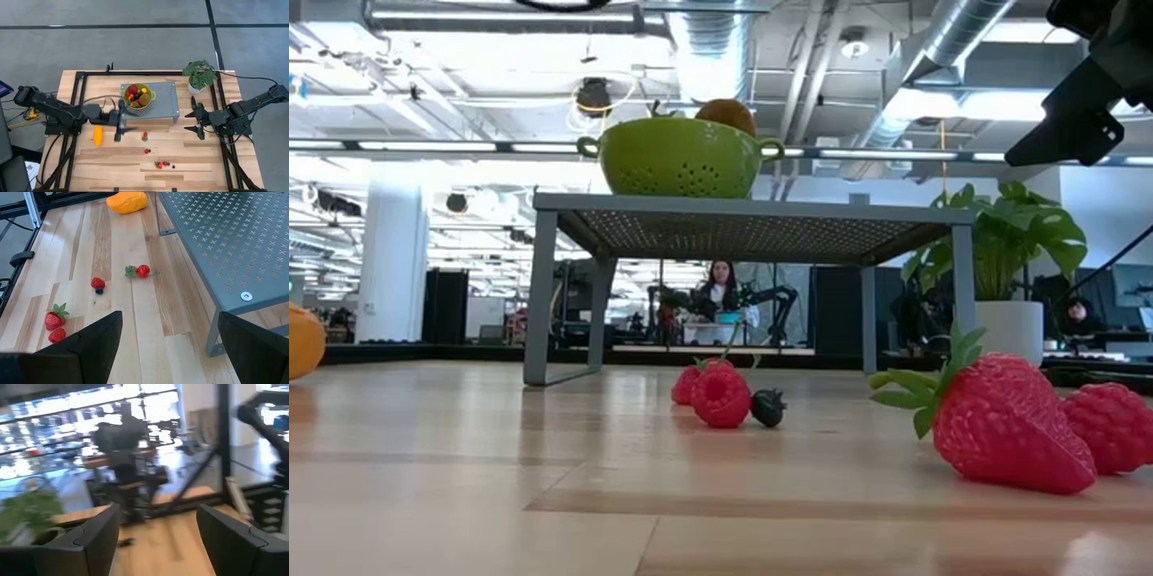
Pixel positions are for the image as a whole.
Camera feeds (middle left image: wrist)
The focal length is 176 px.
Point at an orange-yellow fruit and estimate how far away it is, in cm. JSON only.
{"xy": [126, 201], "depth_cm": 48.2}
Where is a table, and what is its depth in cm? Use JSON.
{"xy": [167, 347], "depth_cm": 26.3}
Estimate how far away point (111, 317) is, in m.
0.095
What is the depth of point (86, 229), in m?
0.504
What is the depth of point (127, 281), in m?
0.355
